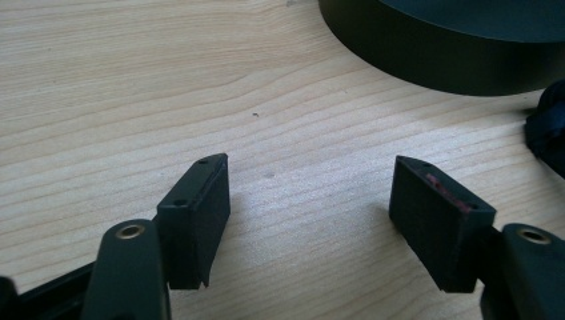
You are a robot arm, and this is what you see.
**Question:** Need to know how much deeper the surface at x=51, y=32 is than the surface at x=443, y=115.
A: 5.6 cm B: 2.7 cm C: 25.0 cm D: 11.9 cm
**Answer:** B

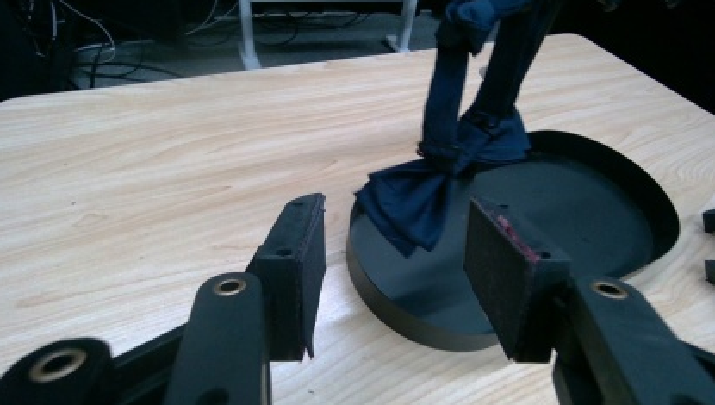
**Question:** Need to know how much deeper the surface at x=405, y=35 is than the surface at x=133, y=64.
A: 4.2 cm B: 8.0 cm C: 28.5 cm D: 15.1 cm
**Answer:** C

